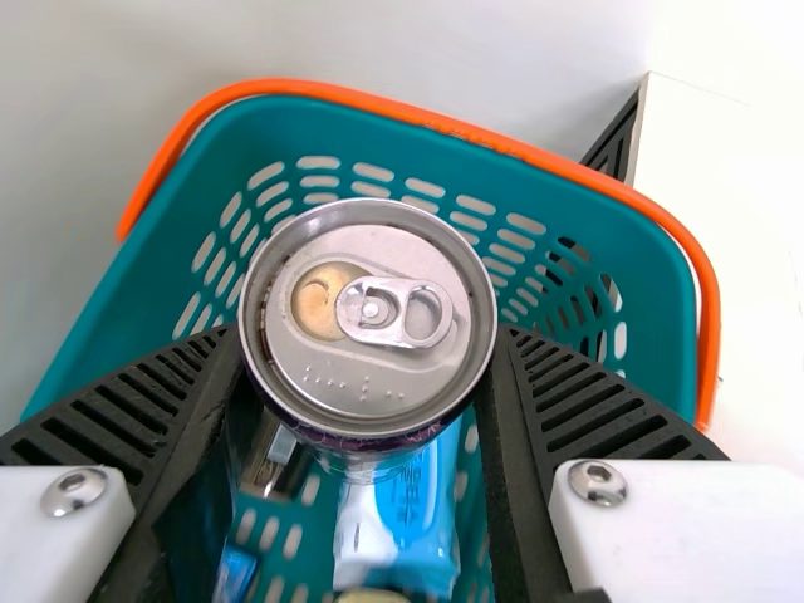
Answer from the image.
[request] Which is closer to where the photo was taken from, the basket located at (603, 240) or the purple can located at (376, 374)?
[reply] purple can
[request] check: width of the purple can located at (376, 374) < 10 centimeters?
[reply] Yep
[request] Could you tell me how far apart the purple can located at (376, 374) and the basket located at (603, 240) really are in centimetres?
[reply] 22.5
